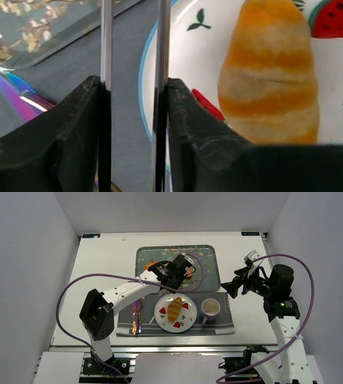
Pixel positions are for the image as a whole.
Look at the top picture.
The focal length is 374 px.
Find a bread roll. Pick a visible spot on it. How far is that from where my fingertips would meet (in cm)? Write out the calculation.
Where the fingertips would meet: pixel (134, 86), depth: about 14.9 cm
Bread roll: pixel (269, 70), depth: about 21.9 cm
Forward = object depth - fingertip depth = 21.9 - 14.9 = 7.0 cm
Right of the fingertips: about 7.7 cm
Down from the fingertips: about -0.1 cm
Distance = sqrt(forward^2 + right^2 + down^2) = sqrt(7.0^2 + 7.7^2 + (-0.1)^2) = 10.4 cm
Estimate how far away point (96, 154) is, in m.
0.14
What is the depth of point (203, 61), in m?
0.27
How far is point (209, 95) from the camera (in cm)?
27.2
